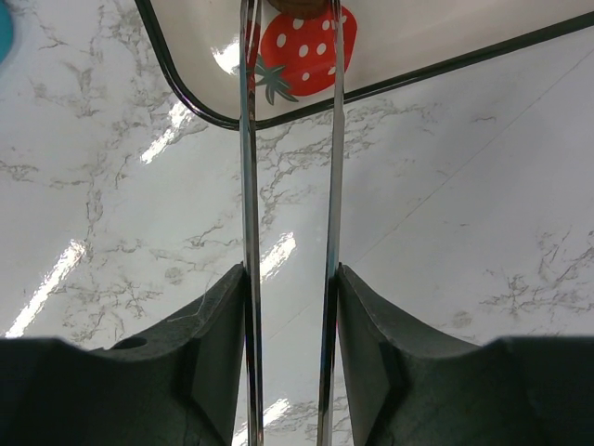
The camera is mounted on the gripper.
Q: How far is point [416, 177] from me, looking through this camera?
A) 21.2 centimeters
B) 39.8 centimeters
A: A
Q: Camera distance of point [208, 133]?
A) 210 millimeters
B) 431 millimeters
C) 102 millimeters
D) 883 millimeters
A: A
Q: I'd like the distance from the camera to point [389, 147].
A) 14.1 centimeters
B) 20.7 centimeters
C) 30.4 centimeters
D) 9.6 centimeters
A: B
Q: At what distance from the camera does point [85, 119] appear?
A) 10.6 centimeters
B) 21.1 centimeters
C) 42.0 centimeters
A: B
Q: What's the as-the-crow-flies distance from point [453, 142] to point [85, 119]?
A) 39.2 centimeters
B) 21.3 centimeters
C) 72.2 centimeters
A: B
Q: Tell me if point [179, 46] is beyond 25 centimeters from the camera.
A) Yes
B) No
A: B
